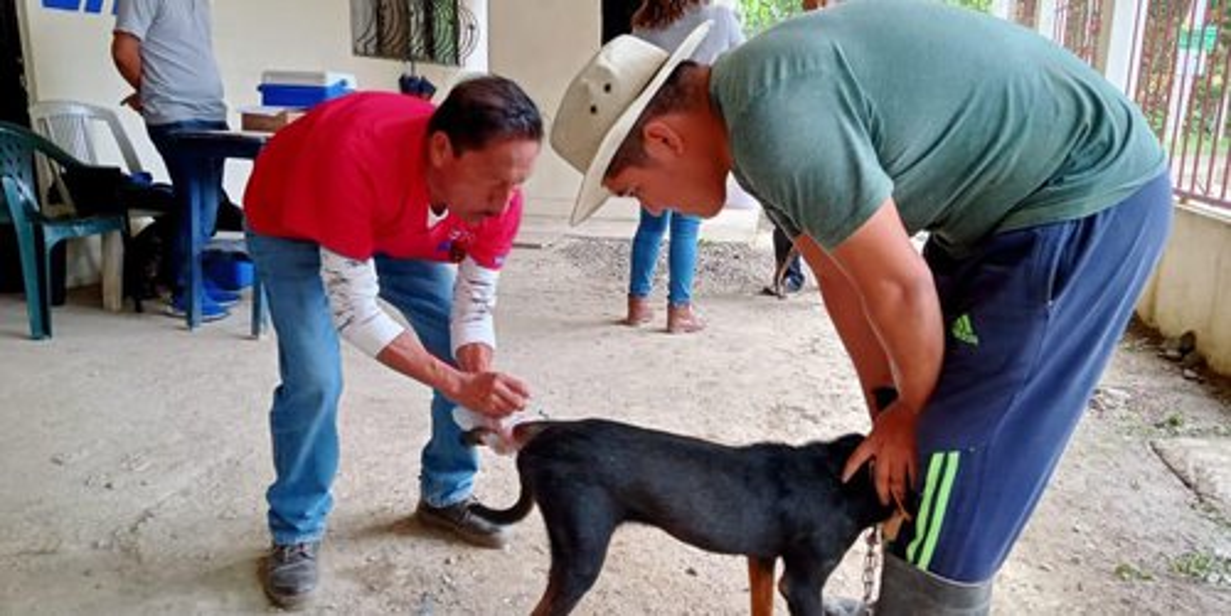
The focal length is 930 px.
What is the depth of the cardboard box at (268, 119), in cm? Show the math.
Opposite edges: (240, 114), (304, 114)
Actual size ~ 29.0 cm
Size in the image = 304 - 240 = 64 px
Depth = focal length * actual size / size in the image = 930 * 29.0 / 64 = 421.4 cm
